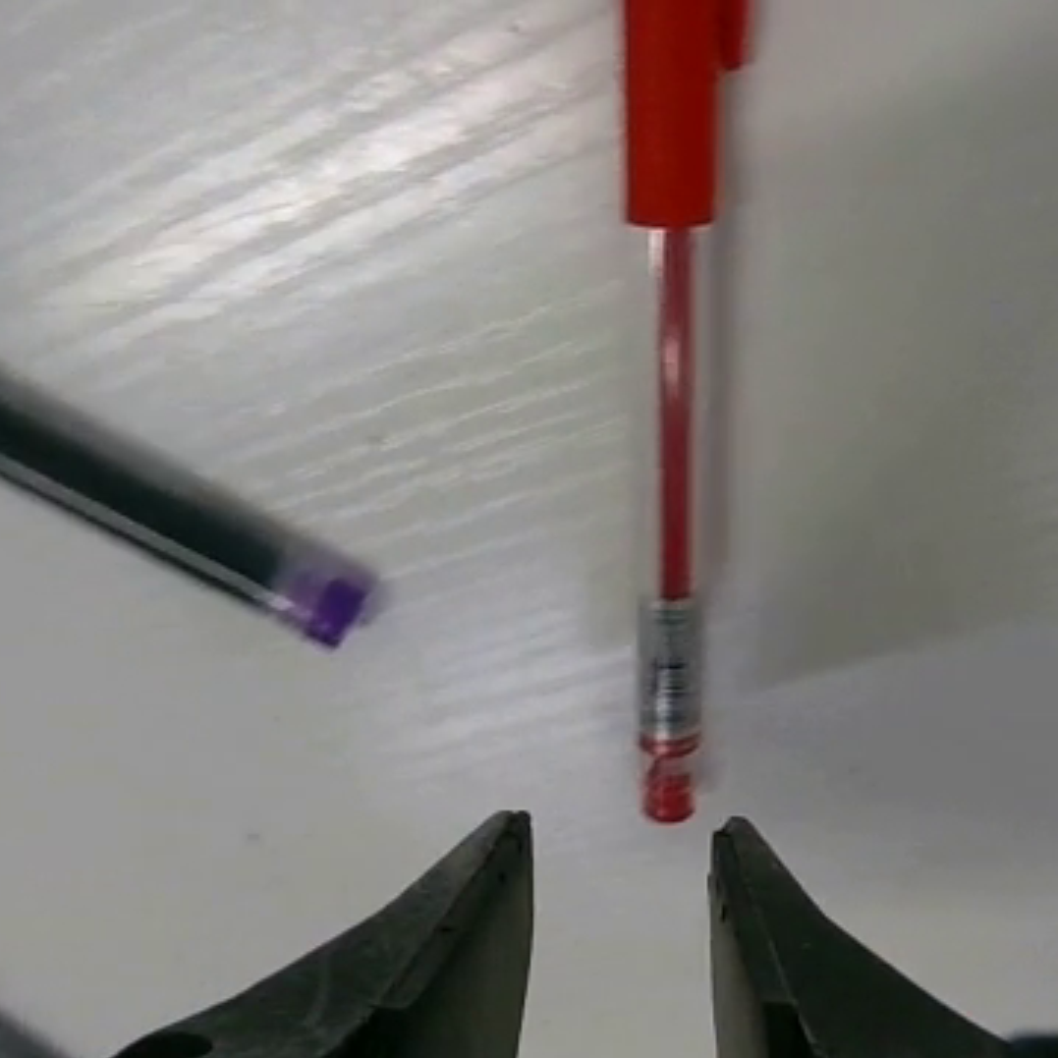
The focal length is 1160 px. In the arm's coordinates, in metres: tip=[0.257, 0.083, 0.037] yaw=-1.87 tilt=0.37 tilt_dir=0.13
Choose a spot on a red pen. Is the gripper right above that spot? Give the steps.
Red pen: at (685, 42)
Going straight down, the gripper lands at: (649, 743)
Error right in the image ≈ 0.006 m
Error up in the image ≈ 0.091 m
Image right, in the arm's axes = (cos(yaw), sin(yaw)) = (cos(-1.87), sin(-1.87)) = (-0.295, -0.956)
Image up, in the arm's axes = (-sin(yaw), cos(yaw)) = (0.956, -0.295)
Move = error right * image right + error up * image up = 0.006 * (-0.295, -0.956) + 0.091 * (0.956, -0.295) = (0.085, -0.033) m
Goal = tip + move = (0.257, 0.083) + (0.085, -0.033) = (0.342, 0.050) m
Distance to move = sqrt(0.085^2 + (-0.033)^2) = 0.091 m
Lined up (within 0.02 m)? 0.091 >= 0.02, so no
